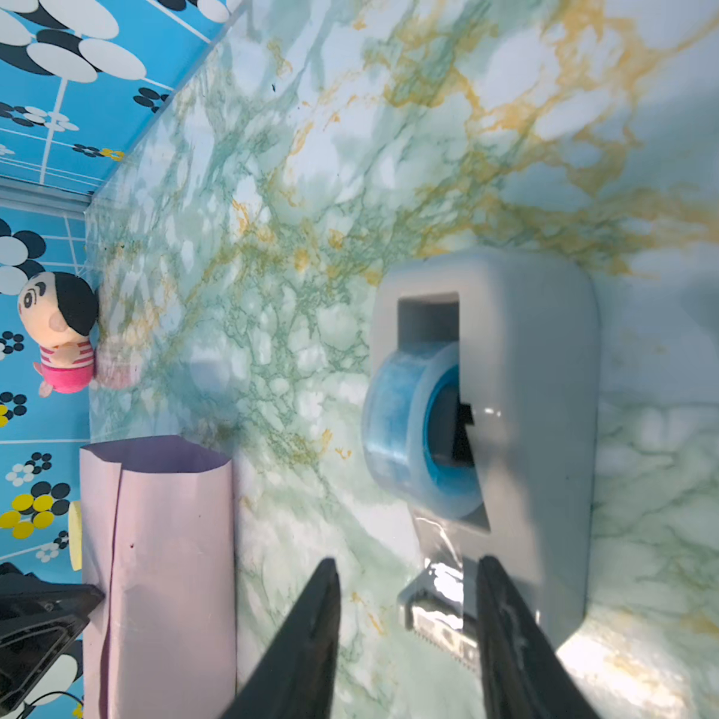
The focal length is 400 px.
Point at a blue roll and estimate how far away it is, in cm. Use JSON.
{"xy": [419, 370], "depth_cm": 10.4}
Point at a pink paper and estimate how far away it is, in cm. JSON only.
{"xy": [159, 642], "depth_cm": 26.9}
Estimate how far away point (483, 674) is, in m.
0.085
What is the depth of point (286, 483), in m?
0.250
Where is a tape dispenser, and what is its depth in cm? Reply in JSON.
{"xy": [479, 420], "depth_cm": 10.1}
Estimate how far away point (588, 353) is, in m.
0.120
